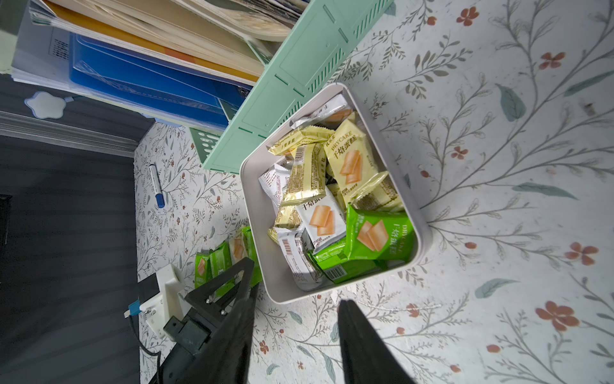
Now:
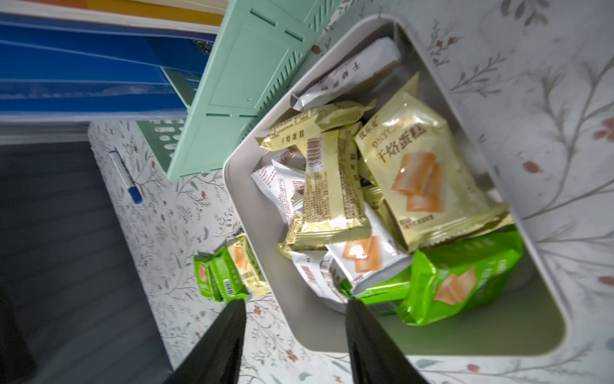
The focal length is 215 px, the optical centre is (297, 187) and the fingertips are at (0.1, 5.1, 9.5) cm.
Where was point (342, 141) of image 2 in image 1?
[316, 148]
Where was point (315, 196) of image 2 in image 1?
[296, 177]
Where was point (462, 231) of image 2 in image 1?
[378, 200]
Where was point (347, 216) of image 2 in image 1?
[312, 187]
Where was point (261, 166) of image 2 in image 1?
[266, 171]
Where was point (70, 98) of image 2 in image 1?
[162, 100]
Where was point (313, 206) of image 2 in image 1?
[293, 183]
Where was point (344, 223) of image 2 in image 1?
[310, 193]
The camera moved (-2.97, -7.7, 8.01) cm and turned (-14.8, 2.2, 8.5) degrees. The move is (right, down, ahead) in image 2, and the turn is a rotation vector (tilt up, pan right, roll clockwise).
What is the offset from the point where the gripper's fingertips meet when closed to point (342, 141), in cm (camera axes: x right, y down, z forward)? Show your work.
Same point in image 1: (316, 148)
Lens distortion: small
With the camera's turn undone = (316, 148) rotated by (14.8, -2.2, -8.5) degrees = (298, 85)
Disparity in y = 85 - 141 = -56 px
Pixels from centre = 85 - 187 = -102 px
Depth = (focal length * move down - pixels from centre * move ahead) / disparity = (215 * (-7.7) - (-102) * 8.01) / (-56) = (-1655.5 - (-817.02)) / (-56) = -838.48 / (-56) = 15.0 cm
Right of the camera ≈ 3.1 cm
Down from the camera ≈ -3.0 cm
From the fingertips = (right, down, depth) - fingertips = (3.1, -3.0, 15.0) - (0.1, 5.1, 9.5) = (3.0, -8.1, 5.5) cm
Would the fingertips close on that exact spot? no
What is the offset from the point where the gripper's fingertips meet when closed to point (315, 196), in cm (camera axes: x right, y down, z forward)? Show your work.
Same point in image 1: (296, 177)
Lens distortion: small
With the camera's turn undone = (296, 177) rotated by (14.8, -2.2, -8.5) degrees = (282, 120)
Disparity in y = 120 - 196 = -76 px
Pixels from centre = 120 - 187 = -67 px
Depth = (focal length * move down - pixels from centre * move ahead) / disparity = (215 * (-7.7) - (-67) * 8.01) / (-76) = (-1655.5 - (-536.67)) / (-76) = -1118.83 / (-76) = 14.7 cm
Right of the camera = (x - centre x) * depth / focal length = (315 - 297) * 14.7 / 215 = 1.2 cm
Down from the camera = (y - centre y) * depth / focal length = (196 - 187) * 14.7 / 215 = 0.6 cm
From the fingertips = (right, down, depth) - fingertips = (1.2, 0.6, 14.7) - (0.1, 5.1, 9.5) = (1.1, -4.5, 5.2) cm
Would the fingertips close on that exact spot? no
